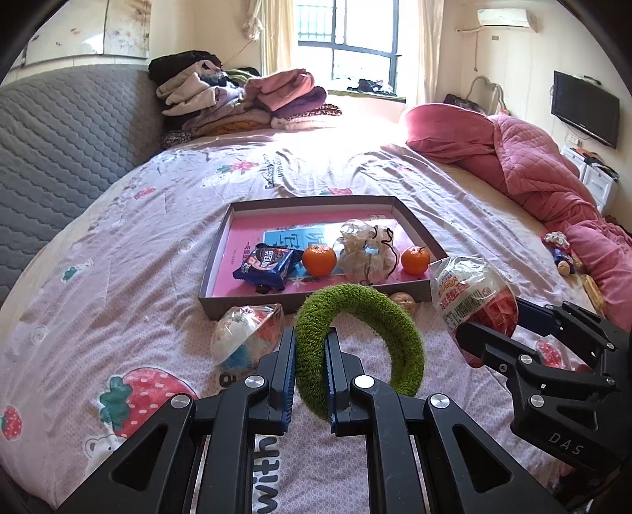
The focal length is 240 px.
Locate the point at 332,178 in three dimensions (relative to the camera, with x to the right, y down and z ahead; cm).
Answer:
(4.7, -21.8, 54.1)

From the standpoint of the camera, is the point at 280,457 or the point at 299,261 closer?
the point at 280,457

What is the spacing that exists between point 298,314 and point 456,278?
97 mm

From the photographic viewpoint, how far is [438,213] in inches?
16.86

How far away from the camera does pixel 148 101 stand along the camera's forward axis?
2.645 ft

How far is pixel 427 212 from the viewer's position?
0.433 m

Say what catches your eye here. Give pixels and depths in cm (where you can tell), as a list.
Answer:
- grey tray (253,299)
- walnut (403,301)
- blue snack packet (267,265): 27.3 cm
- green fuzzy ring (358,340)

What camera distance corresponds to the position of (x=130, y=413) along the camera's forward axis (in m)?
0.148

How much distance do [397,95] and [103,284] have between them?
3674 mm

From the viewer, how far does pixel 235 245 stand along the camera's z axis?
346mm

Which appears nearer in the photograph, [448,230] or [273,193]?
[448,230]

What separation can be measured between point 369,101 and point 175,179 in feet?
8.782

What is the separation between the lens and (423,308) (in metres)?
0.260

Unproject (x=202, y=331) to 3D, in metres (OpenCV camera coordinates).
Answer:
(-0.117, 0.064, 0.235)

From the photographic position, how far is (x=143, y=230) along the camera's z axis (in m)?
0.375

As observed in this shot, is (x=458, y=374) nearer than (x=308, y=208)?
Yes

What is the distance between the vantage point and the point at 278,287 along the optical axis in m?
0.269

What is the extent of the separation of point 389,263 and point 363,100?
2851mm
